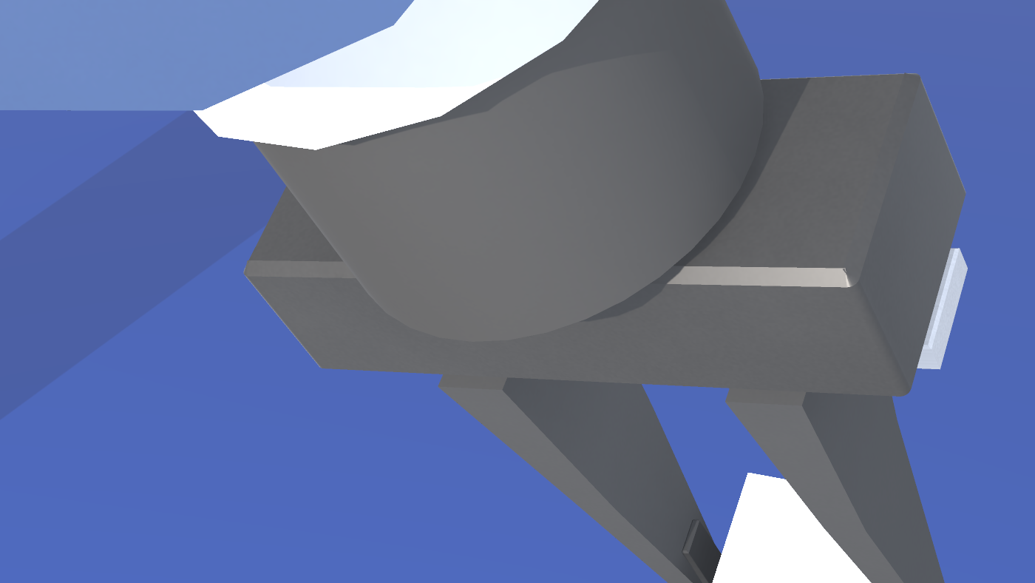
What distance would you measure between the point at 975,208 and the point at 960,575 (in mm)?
272

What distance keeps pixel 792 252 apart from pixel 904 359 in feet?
0.083

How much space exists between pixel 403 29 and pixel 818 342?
0.084 m

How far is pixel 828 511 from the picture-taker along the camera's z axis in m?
0.340

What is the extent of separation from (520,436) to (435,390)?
0.528 m

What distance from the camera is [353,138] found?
0.249 meters

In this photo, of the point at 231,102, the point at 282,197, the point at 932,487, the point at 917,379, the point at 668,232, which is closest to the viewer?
the point at 231,102

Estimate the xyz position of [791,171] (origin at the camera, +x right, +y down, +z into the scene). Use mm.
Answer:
(40, -17, 286)

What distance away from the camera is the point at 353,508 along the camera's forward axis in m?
0.812

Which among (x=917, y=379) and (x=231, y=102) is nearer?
(x=231, y=102)

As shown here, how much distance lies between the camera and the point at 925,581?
14.67 inches

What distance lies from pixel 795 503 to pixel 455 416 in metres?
0.477

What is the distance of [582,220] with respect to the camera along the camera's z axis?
268mm

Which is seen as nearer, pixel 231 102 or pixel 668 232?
pixel 231 102

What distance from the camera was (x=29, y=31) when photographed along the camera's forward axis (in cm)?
20.3

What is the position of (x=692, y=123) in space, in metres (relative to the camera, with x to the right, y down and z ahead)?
(0.024, -0.023, 0.272)

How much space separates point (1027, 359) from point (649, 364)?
62.1 cm

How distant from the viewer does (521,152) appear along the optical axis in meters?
0.258

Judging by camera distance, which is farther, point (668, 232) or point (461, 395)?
point (461, 395)

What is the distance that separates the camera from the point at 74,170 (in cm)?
103.3

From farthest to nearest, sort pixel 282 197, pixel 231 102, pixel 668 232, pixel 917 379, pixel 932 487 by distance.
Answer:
pixel 917 379 > pixel 932 487 > pixel 282 197 > pixel 668 232 > pixel 231 102

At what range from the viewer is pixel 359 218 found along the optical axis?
27.1 cm

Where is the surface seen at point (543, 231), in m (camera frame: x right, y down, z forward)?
(0.003, -0.008, 0.268)
